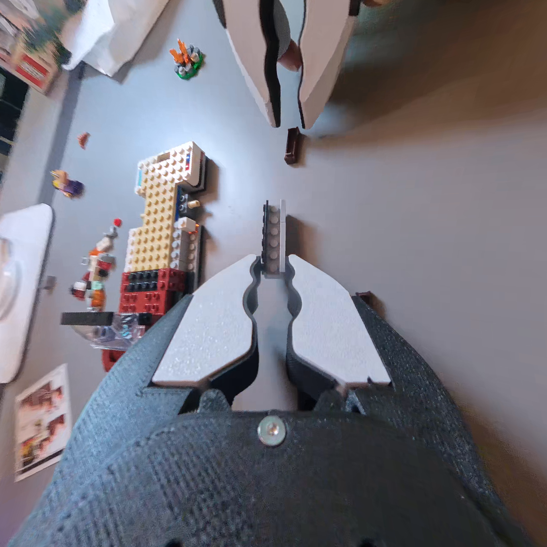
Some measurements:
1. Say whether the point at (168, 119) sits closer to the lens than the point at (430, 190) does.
No.
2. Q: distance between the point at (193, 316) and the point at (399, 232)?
The point at (193, 316) and the point at (399, 232) sit about 0.118 meters from each other.
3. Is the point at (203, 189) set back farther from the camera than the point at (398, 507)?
Yes.
